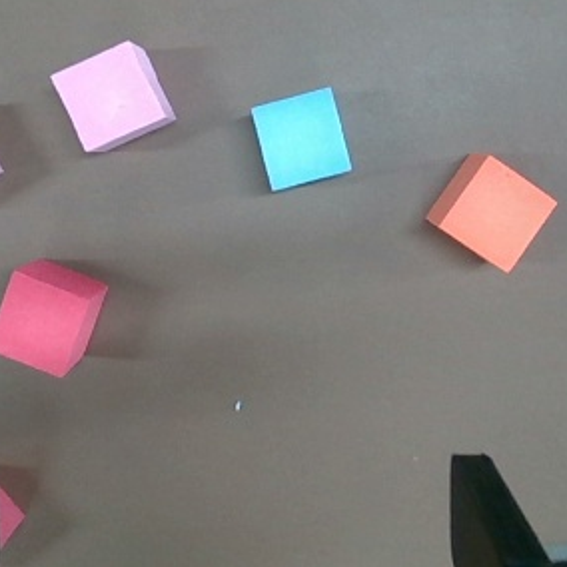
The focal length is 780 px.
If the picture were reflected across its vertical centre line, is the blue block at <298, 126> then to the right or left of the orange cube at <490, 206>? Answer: right
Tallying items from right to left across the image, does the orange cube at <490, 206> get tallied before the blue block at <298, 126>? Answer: yes
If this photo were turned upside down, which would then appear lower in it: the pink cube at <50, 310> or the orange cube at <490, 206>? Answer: the orange cube
